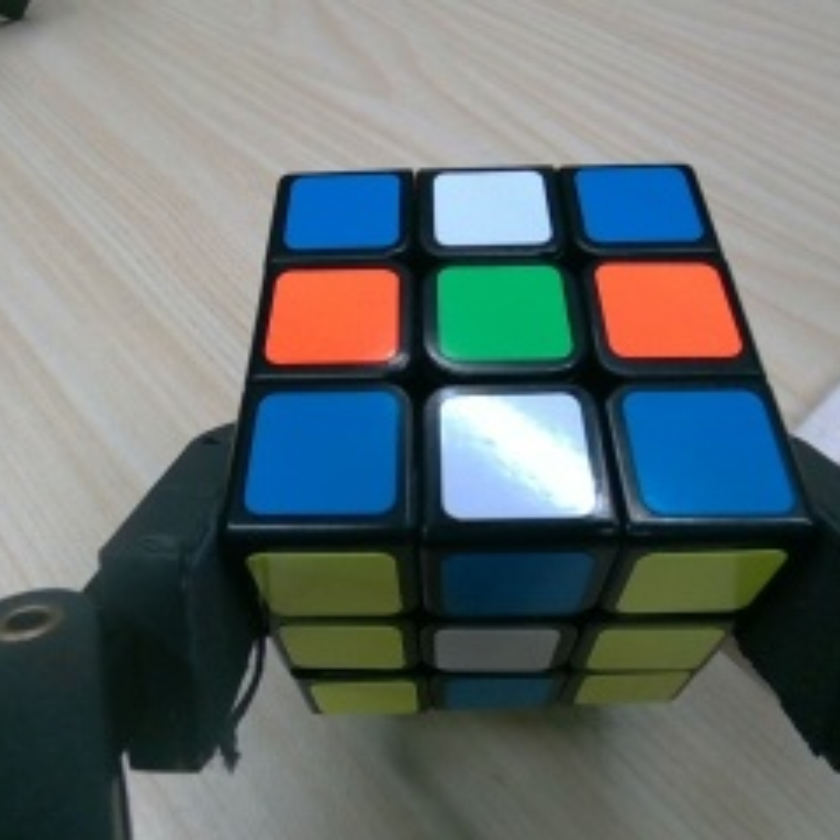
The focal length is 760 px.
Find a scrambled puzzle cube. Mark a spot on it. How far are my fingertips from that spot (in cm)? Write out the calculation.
Where the fingertips would meet: pixel (486, 464), depth ~ 11.2 cm
Scrambled puzzle cube: pixel (516, 512), depth ~ 6.8 cm
Ahead = object depth - fingertip depth = 6.8 - 11.2 = -4.4 cm
Right of the fingertips ~ -0.1 cm
Down from the fingertips ~ 0.2 cm
Straight-line distance = sqrt(ahead**2 + right**2 + down**2) = sqrt((-4.4)**2 + (-0.1)**2 + 0.2**2) = 4.4 cm
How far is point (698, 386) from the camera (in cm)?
7.4
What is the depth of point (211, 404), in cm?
17.2
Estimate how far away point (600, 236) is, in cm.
8.4
